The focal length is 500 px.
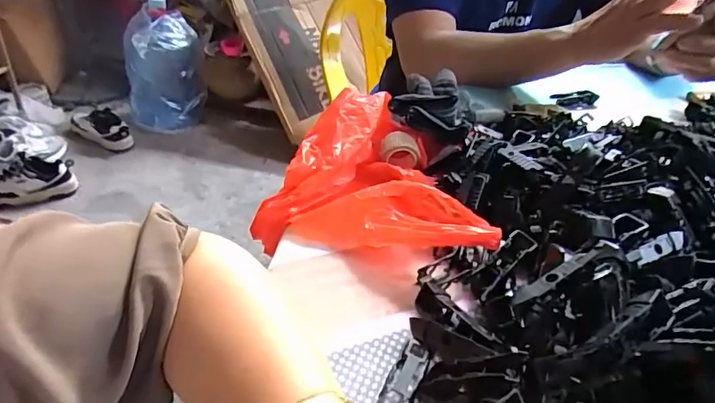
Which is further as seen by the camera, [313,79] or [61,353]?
[313,79]

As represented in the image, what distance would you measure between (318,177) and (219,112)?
81.76 inches

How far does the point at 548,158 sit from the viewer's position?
1.445ft

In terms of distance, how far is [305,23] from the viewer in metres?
2.169

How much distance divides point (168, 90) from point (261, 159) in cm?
50.2

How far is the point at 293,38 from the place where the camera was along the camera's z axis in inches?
84.58

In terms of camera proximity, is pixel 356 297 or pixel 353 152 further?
pixel 353 152

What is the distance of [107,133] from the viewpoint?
205.8 centimetres

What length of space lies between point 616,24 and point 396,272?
0.412 m

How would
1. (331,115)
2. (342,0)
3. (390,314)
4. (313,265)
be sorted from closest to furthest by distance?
(390,314) < (313,265) < (331,115) < (342,0)

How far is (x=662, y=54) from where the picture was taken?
0.582 meters

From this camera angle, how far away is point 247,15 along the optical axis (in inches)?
83.67

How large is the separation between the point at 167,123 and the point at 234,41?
52.2 centimetres

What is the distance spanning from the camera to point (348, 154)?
44.1 cm

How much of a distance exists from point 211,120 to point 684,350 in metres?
2.333

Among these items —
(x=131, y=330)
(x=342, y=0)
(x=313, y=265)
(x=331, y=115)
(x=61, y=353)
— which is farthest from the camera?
(x=342, y=0)

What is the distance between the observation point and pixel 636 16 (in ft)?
1.763

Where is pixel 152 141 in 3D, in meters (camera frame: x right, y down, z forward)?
(-0.885, -0.261, 2.181)

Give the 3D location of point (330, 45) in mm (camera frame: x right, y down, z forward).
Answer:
(-72, -415, 1330)

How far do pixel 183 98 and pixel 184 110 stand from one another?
5.6 cm

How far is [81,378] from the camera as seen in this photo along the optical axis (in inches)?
9.21

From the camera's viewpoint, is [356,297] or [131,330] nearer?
[131,330]

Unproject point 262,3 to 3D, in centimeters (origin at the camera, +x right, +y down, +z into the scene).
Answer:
(-41.1, -86.0, 217.1)
